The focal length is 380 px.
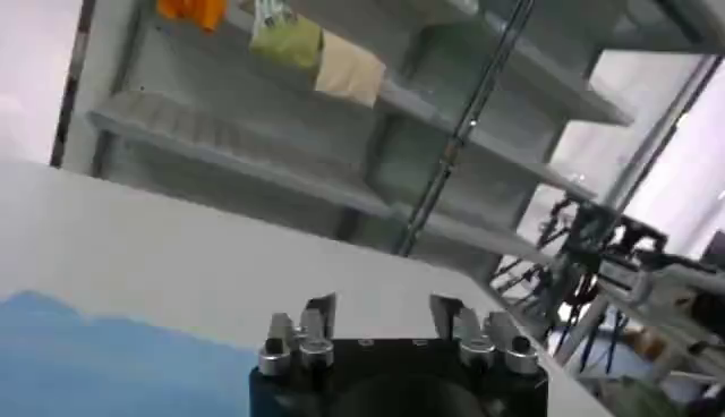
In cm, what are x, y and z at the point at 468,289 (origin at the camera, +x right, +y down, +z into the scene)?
(20.4, 14.8, 72.6)

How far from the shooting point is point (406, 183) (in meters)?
1.613

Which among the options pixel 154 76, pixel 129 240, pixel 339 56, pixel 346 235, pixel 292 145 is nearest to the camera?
pixel 129 240

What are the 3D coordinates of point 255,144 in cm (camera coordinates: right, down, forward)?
(-36.1, -22.9, 124.5)

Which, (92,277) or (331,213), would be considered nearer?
(92,277)

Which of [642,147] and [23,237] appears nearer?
[23,237]

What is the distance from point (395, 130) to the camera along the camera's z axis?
1.554 metres

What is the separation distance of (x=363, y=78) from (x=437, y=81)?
18.71 inches

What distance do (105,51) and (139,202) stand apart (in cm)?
97.0

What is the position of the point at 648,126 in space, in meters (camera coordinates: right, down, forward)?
(1.310, -0.399, 1.703)

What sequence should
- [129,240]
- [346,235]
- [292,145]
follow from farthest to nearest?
1. [346,235]
2. [292,145]
3. [129,240]

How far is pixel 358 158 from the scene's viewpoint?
5.181ft

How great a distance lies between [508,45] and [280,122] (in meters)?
0.821

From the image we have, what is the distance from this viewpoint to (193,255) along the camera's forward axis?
0.425m

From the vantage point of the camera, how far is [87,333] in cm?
27.5

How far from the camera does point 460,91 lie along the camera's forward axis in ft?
4.088

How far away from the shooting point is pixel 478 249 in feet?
6.525

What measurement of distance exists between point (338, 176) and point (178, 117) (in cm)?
55.6

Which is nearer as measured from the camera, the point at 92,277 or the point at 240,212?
the point at 92,277

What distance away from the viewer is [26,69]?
1279mm

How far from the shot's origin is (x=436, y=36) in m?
1.422

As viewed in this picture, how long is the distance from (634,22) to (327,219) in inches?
53.70

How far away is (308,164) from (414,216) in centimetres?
41.6
